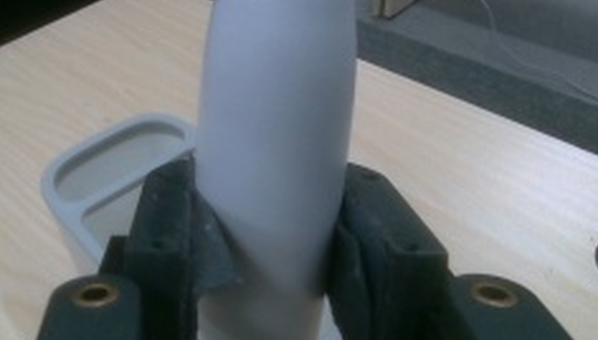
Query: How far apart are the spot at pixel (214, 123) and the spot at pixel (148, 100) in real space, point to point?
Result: ~15.7 inches
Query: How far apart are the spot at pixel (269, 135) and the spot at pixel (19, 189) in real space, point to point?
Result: ~14.2 inches
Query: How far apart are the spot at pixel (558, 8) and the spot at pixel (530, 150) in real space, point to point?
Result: ~70.3 inches
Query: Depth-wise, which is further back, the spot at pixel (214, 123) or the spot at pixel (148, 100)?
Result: The spot at pixel (148, 100)
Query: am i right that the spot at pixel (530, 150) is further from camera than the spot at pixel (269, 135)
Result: Yes
